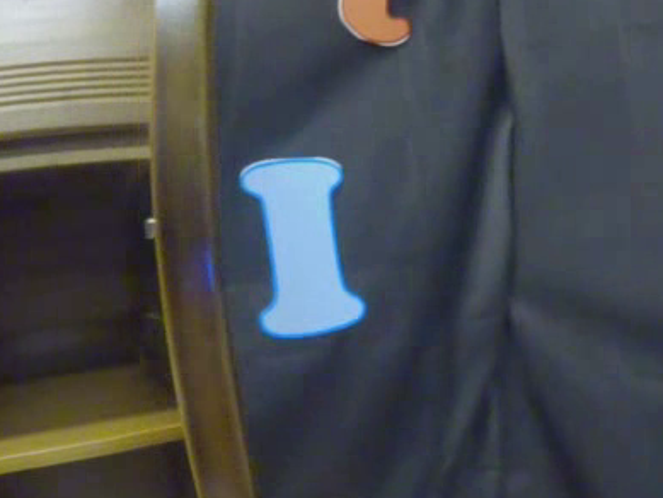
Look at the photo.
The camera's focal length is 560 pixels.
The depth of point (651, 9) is 0.731 m.
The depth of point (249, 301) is 0.739 m.
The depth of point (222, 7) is 0.756 m.
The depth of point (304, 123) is 0.805 m.
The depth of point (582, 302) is 0.827 m.
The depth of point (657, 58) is 0.728 m.
